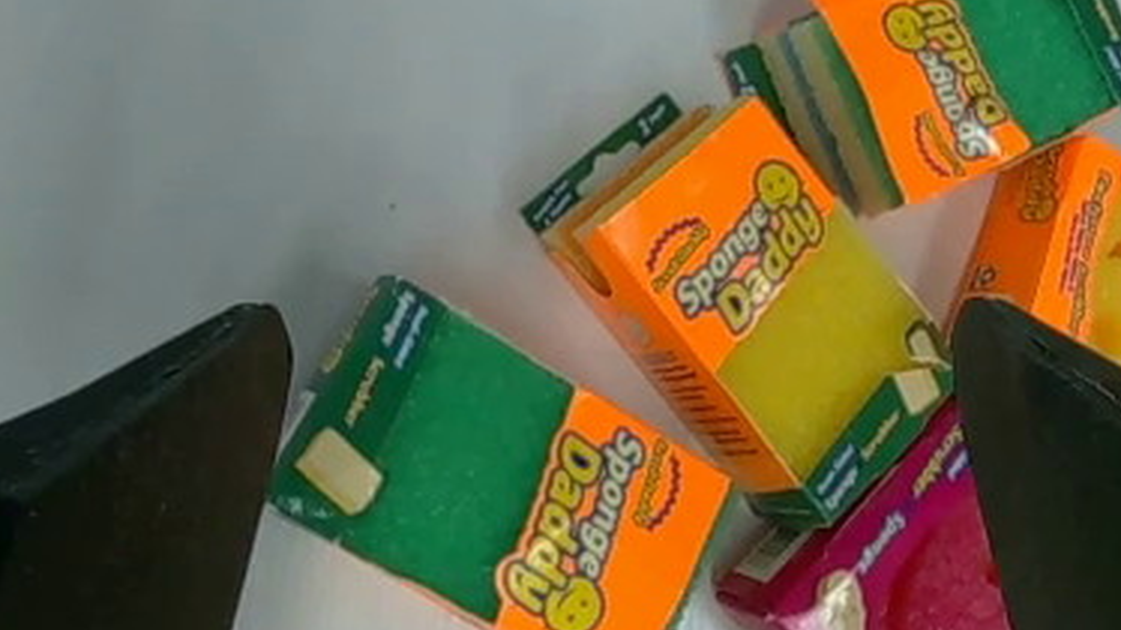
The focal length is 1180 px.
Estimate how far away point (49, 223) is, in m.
0.342
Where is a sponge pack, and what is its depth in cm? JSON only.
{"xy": [445, 457], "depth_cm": 32.1}
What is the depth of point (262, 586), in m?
0.344
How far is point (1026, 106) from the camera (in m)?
0.398
